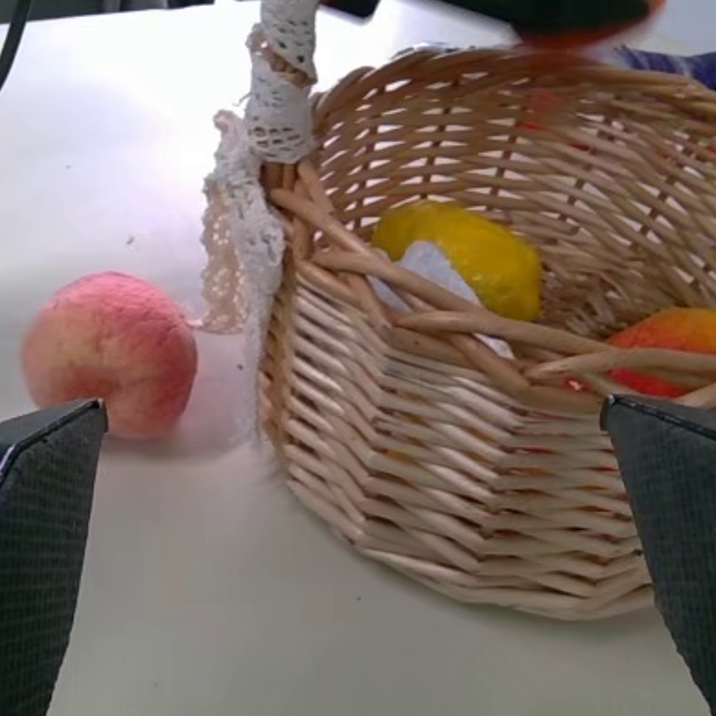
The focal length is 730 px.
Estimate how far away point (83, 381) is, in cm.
23.5
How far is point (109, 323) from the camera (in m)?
0.233
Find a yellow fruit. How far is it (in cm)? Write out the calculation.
Location: (461, 249)
Edge pixels: (389, 212), (539, 290)
Span in pixels = sqrt((539 - 389)^2 + (290 - 212)^2) = 169 px
Physical span ≈ 6.5 cm
Depth = focal length * physical span / span in pixels = 730 * 6.5 / 169 = 28.1 cm
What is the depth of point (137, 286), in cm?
24.8
